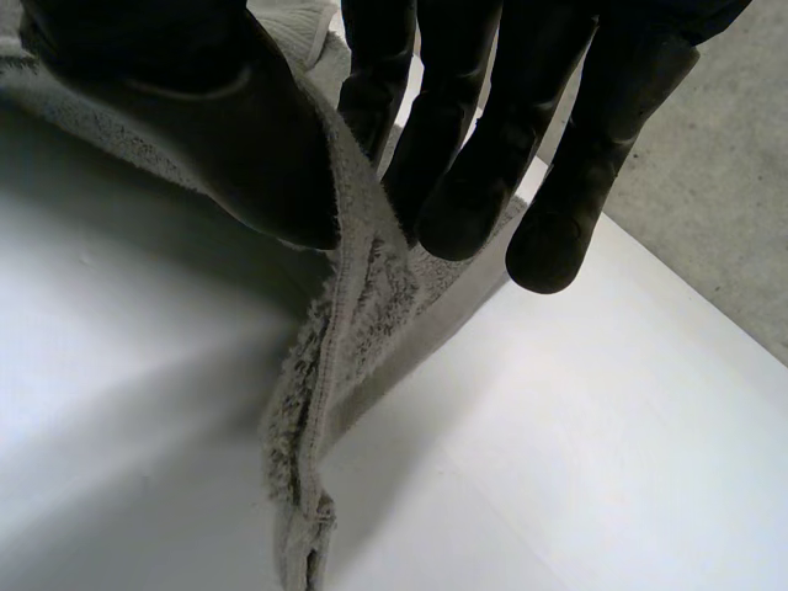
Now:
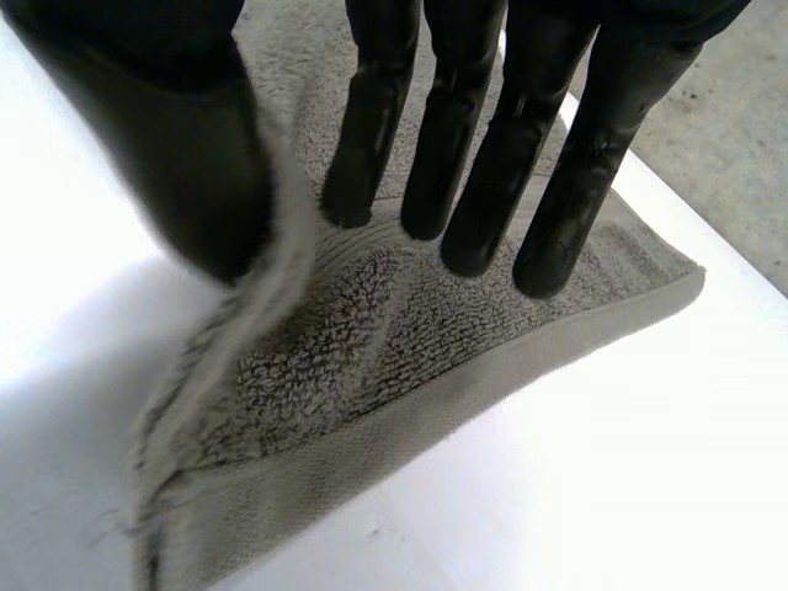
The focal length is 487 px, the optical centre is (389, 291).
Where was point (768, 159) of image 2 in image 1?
[700, 204]
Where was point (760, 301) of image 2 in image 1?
[704, 321]
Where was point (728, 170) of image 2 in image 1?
[669, 214]
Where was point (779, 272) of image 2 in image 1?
[720, 296]
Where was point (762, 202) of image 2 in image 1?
[699, 239]
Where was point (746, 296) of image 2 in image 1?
[692, 317]
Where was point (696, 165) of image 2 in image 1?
[643, 211]
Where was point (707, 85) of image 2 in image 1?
[645, 147]
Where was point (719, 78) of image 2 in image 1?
[654, 141]
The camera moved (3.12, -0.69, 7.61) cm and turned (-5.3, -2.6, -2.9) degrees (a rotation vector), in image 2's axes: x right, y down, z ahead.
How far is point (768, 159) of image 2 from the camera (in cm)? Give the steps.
Match in image 1: (700, 204)
Lens distortion: small
Corrected for the turn = (700, 204) rotated by (5.3, 2.6, 2.9) degrees = (744, 170)
Shift in x = 744 - 768 = -24 px
Pixels from centre = 744 - 389 = 355 px
Depth = (focal length * move right - pixels from centre * move ahead) / shift = (487 * 3.12 - 355 * 7.61) / (-24) = (1519.44 - 2701.55) / (-24) = -1182.11 / (-24) = 49.3 cm
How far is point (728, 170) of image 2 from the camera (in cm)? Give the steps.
Match in image 1: (669, 214)
Lens distortion: small
Corrected for the turn = (669, 214) rotated by (5.3, 2.6, 2.9) degrees = (710, 180)
Shift in x = 710 - 728 = -18 px
Pixels from centre = 710 - 389 = 321 px
Depth = (focal length * move right - pixels from centre * move ahead) / shift = (487 * 3.12 - 321 * 7.61) / (-18) = (1519.44 - 2442.81) / (-18) = -923.37 / (-18) = 51.3 cm
